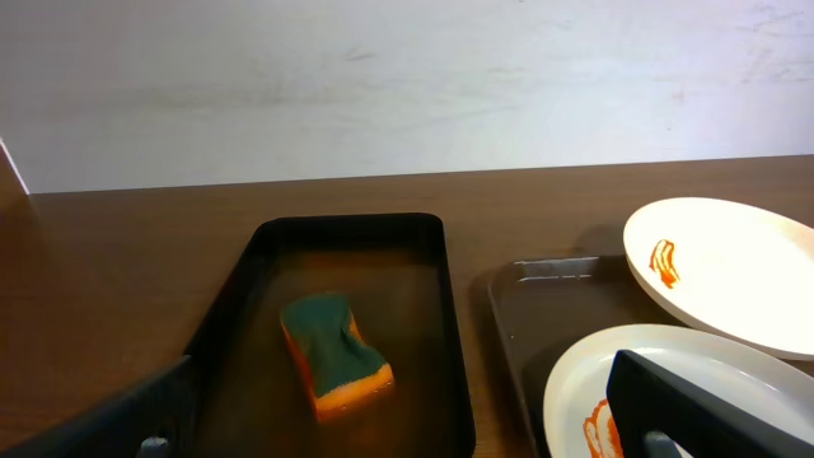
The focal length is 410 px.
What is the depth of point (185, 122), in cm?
57.7
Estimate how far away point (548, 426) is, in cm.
24.6
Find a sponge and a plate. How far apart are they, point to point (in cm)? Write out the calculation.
Sponge: pixel (346, 373), depth: about 27.8 cm
Plate: pixel (739, 248), depth: about 39.2 cm
Difference across the image: about 36.8 cm
Depth difference = 39.2 - 27.8 = 11.4 cm
Straight-line distance = sqrt(difference across the image^2 + depth difference^2) = sqrt(36.8^2 + 11.4^2) = 38.5 cm
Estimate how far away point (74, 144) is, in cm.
58.8
